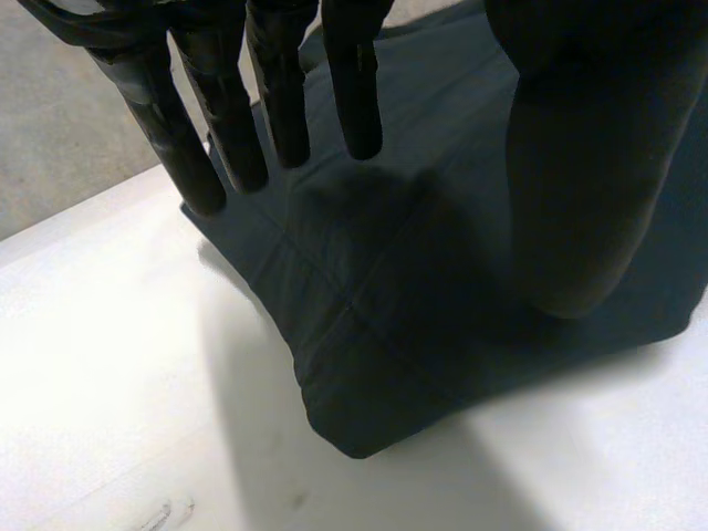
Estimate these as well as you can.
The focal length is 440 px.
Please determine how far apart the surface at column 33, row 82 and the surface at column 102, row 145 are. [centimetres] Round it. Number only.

10

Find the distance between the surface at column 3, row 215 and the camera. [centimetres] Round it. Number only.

57

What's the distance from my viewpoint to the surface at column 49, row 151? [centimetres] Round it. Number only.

56

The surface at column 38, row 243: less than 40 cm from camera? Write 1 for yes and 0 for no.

0

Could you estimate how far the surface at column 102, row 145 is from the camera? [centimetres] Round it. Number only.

58

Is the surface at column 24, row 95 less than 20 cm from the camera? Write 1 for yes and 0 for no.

0

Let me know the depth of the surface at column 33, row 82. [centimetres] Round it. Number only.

53

